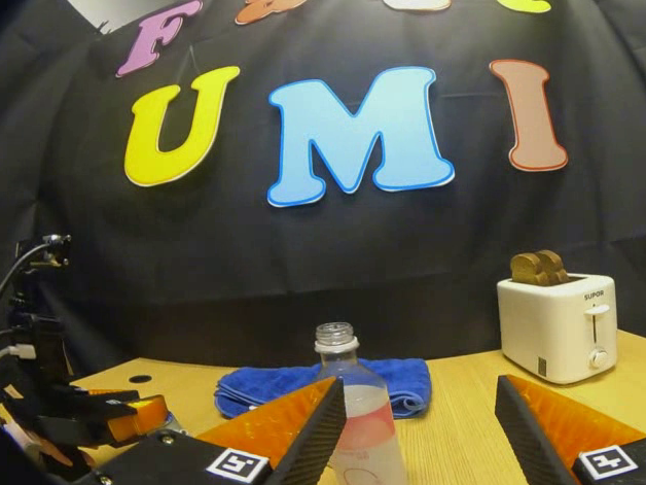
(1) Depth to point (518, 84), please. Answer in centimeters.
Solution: about 56.9 centimeters
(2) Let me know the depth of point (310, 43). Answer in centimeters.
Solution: about 68.7 centimeters
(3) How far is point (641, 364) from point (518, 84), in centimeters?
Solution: about 69.8 centimeters
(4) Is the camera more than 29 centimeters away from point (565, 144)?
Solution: yes
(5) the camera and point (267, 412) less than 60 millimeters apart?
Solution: no
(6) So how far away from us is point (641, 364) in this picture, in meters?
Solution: about 0.283 meters
